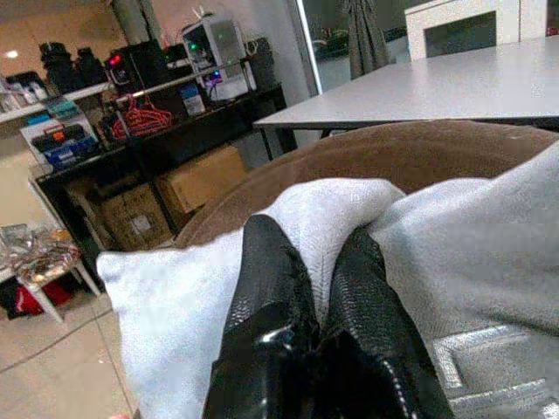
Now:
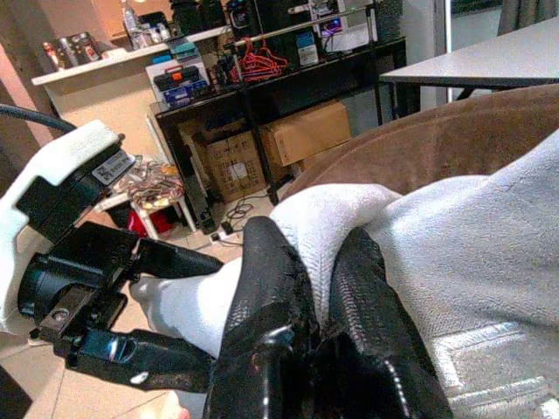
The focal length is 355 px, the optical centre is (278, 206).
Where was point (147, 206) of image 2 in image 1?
[37, 278]
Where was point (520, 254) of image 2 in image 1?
moved
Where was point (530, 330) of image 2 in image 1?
moved
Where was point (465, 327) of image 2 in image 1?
moved
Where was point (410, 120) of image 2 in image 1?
[278, 163]
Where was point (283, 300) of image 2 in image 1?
on the gripper
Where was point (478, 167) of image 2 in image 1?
hidden
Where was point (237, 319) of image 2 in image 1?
on the gripper
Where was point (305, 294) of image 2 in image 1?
on the gripper
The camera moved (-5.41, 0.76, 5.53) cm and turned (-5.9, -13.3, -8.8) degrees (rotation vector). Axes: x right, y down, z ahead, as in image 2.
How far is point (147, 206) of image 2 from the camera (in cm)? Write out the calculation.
Same point in image 1: (37, 278)
Lens distortion: small
Without the rotation = (37, 278) rotated by (5.9, 13.3, 8.8) degrees = (140, 207)
Shift in x = 140 − 147 = -7 px, too small to triangulate
Depth ≈ 152.9 cm
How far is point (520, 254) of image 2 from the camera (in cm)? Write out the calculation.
Same point in image 1: it moved, so can't triangulate
Depth ≈ 8.1 cm
